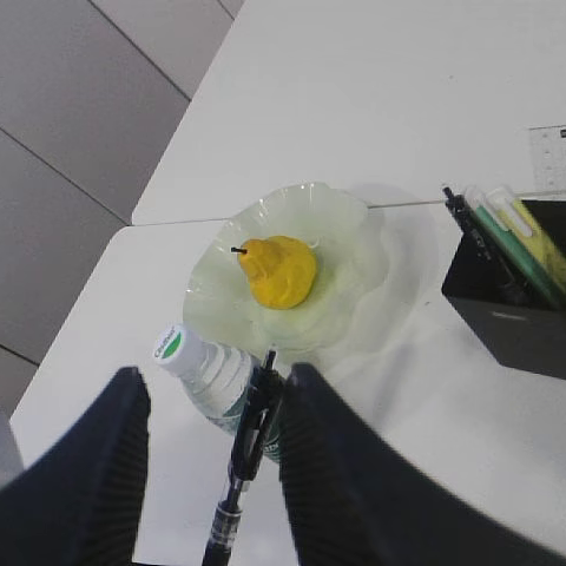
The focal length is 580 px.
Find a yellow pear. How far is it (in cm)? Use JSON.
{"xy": [278, 264], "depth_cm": 55.2}
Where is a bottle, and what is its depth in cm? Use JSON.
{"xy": [214, 370], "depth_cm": 39.8}
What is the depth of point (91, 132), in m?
1.469
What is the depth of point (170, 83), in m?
1.640
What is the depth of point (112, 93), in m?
1.515
